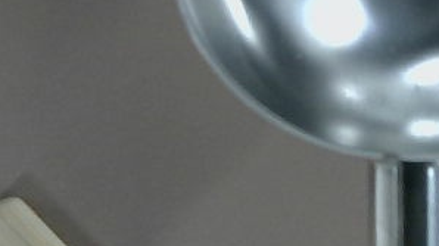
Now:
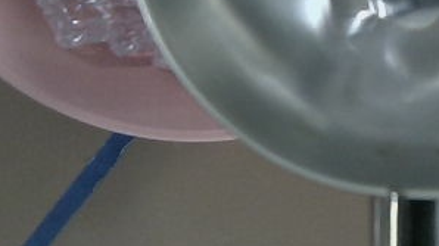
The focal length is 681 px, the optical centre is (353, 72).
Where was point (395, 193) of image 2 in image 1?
moved
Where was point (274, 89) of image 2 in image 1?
moved
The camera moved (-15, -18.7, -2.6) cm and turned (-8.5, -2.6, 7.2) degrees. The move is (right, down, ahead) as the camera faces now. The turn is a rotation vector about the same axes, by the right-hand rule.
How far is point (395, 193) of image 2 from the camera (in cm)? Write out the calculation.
In image 1: it moved, so can't triangulate
Estimated depth ≈ 11.3 cm
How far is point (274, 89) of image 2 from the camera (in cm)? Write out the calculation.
In image 1: it moved, so can't triangulate
Estimated depth ≈ 12.7 cm
